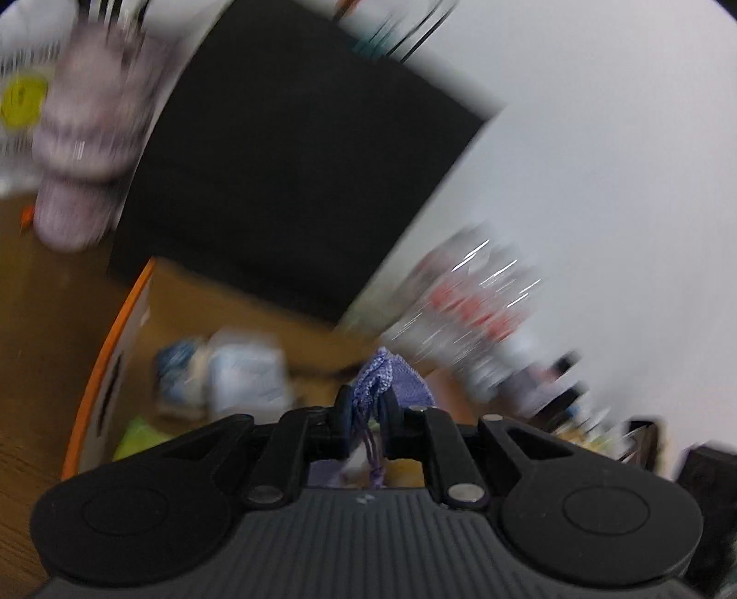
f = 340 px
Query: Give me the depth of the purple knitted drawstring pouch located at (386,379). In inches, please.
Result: The camera is 5.6 in from the purple knitted drawstring pouch located at (386,379).
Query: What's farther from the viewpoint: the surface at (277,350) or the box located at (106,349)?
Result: The surface at (277,350), it's more distant.
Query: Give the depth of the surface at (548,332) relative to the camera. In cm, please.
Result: About 63.0 cm.
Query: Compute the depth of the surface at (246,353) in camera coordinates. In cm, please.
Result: Close to 27.0 cm.
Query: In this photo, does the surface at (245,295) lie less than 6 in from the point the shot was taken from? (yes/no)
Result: no
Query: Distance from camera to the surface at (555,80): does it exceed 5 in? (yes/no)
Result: yes
